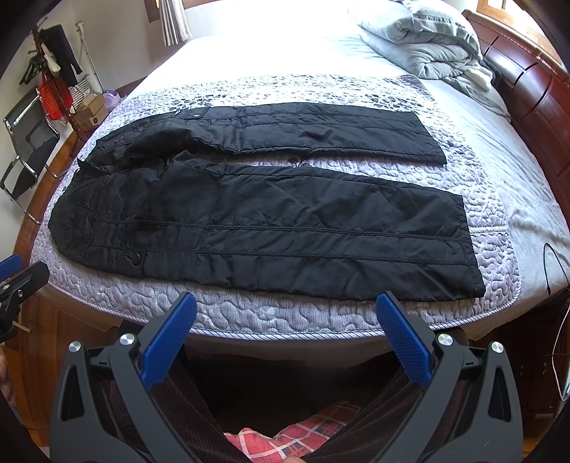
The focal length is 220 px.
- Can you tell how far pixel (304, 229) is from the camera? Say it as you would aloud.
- three hundred twenty-two millimetres
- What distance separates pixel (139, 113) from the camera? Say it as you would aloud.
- five hundred twelve millimetres
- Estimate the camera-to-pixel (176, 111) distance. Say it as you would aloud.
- four hundred eighty-nine millimetres
